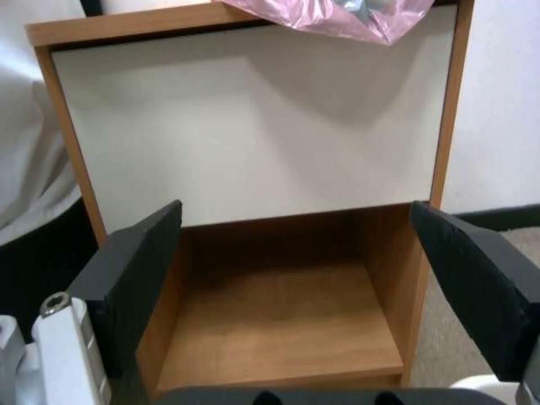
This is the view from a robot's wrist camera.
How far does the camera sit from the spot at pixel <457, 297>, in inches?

3.6 inches.

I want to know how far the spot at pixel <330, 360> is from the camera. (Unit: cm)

41.1 centimeters.

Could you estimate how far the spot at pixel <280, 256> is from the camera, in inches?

23.1 inches.

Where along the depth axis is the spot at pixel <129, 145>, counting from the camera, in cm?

26.5 centimeters.

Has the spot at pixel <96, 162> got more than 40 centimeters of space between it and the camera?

No.

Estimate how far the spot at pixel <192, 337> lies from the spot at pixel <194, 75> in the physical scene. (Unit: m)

0.343 meters.

